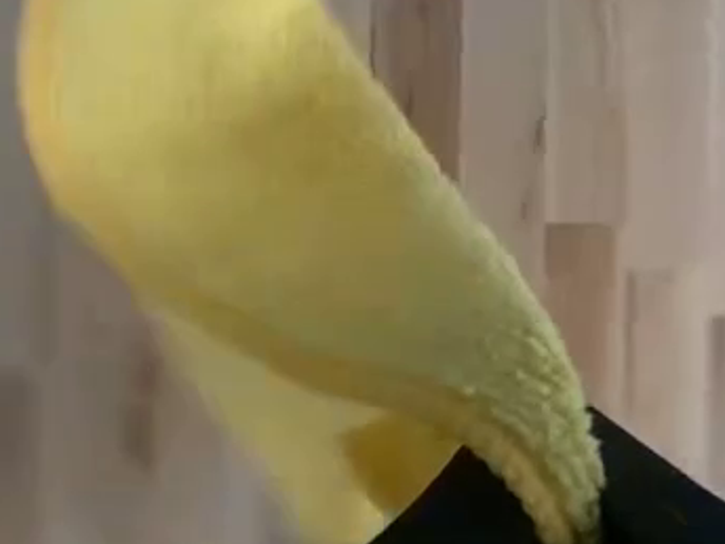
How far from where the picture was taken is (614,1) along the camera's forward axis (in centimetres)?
34.2

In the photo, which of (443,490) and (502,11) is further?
(502,11)

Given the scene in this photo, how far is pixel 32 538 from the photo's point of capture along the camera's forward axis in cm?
31.1

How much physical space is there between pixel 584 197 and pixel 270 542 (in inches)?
8.79

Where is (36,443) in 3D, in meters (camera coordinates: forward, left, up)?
(0.314, 0.137, -0.074)

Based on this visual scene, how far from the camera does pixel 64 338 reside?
0.318 m

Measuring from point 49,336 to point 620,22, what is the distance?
1.020 feet

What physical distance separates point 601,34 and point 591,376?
0.175 metres

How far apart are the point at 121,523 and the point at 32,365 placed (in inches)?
3.08

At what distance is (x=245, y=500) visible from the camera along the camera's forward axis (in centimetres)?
31.6

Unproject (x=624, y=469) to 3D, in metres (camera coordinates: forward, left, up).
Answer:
(0.071, -0.029, -0.022)

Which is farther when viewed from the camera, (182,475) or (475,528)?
(182,475)

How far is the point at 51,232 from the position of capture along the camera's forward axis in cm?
32.1

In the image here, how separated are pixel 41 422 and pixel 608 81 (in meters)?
0.310

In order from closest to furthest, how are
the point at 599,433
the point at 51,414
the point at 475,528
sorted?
the point at 475,528, the point at 599,433, the point at 51,414

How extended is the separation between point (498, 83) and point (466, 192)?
58mm

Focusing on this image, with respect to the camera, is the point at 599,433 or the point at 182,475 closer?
the point at 599,433

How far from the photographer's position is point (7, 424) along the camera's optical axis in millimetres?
314

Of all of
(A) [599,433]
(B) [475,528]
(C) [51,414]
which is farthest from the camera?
(C) [51,414]

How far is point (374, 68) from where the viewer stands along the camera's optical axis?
0.333 meters

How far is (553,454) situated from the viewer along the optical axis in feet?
0.247

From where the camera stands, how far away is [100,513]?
0.313 m

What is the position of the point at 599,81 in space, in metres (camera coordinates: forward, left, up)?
(0.339, -0.122, 0.098)
